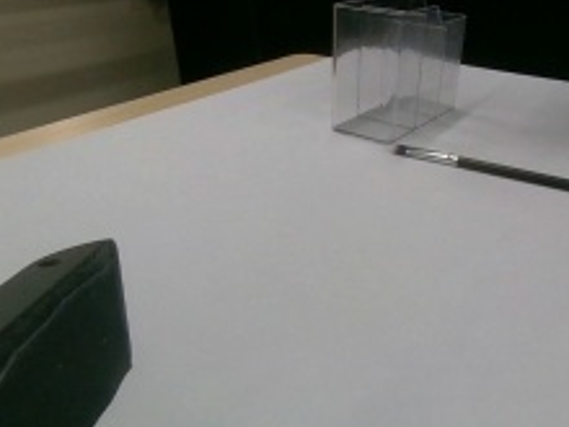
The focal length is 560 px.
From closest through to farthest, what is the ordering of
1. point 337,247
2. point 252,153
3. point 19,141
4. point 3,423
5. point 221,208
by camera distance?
point 3,423 < point 337,247 < point 221,208 < point 252,153 < point 19,141

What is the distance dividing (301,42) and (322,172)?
3.426 feet

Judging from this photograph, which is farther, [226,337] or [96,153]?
[96,153]

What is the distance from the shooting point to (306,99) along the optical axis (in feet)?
1.782

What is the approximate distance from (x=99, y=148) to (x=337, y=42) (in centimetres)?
19.8

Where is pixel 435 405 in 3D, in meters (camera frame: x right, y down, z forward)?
(0.059, 0.074, 0.212)

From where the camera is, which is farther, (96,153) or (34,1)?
(34,1)

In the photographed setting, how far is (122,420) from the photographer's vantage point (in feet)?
0.692

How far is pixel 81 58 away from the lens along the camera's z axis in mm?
1704

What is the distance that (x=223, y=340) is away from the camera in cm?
24.8

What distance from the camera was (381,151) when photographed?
43.2 cm

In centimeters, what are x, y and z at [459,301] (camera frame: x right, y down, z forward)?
(8.6, 4.3, 26.8)

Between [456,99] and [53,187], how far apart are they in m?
0.352

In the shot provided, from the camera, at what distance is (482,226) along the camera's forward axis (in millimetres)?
330

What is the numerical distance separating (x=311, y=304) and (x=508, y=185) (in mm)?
191

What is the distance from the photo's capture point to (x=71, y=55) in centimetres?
168.0

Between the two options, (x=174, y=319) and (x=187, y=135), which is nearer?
(x=174, y=319)

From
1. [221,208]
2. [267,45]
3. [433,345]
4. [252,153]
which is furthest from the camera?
[267,45]

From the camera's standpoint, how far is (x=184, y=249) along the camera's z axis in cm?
31.4

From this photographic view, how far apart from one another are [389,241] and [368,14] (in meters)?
0.189

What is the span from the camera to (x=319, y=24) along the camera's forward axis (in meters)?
1.303

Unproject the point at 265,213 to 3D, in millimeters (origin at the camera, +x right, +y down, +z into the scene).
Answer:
(-11, 0, 347)

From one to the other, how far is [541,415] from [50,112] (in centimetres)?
170.1
